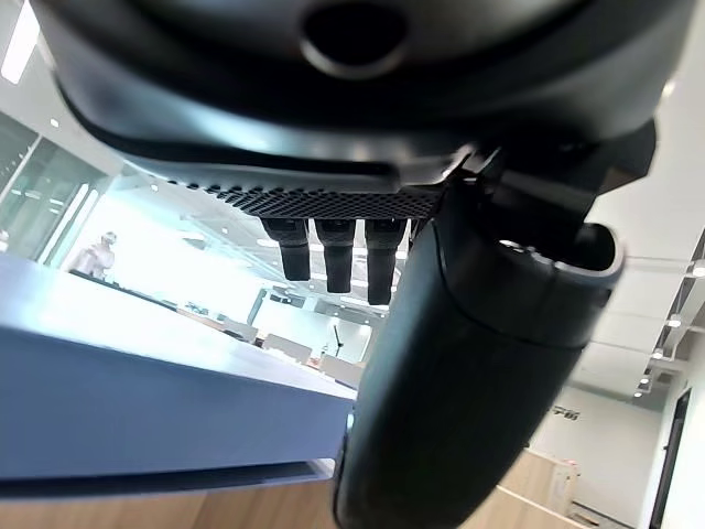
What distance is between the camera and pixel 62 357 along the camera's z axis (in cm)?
9.0

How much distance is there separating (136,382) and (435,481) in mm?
105

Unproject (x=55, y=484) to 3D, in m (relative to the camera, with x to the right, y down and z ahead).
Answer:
(-0.092, 0.061, 0.096)

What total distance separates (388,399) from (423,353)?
0.044 feet

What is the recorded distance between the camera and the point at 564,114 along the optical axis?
0.046m

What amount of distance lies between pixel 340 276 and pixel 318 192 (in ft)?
0.299

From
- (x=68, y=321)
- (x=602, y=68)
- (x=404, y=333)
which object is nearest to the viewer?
(x=602, y=68)

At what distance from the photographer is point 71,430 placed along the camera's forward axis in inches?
3.79

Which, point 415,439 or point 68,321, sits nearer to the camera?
point 415,439

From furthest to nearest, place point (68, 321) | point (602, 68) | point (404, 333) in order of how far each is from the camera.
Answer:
point (68, 321), point (404, 333), point (602, 68)

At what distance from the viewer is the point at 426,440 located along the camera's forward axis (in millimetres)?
66

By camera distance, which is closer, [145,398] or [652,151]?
[652,151]

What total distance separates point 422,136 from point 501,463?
6.3cm

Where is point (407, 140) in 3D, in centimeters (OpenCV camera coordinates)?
(0.6, -2.0, 4.9)

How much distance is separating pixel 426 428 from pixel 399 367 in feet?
0.043

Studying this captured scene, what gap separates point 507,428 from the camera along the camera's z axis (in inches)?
2.50

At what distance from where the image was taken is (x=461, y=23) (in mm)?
39

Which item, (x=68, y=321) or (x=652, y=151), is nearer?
(x=652, y=151)

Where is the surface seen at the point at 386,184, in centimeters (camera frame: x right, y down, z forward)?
(0.3, -1.7, 6.0)

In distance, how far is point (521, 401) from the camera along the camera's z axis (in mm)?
62

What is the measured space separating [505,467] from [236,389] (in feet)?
0.395

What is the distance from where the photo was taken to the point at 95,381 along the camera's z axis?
10.2 centimetres

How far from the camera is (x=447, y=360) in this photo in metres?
0.060
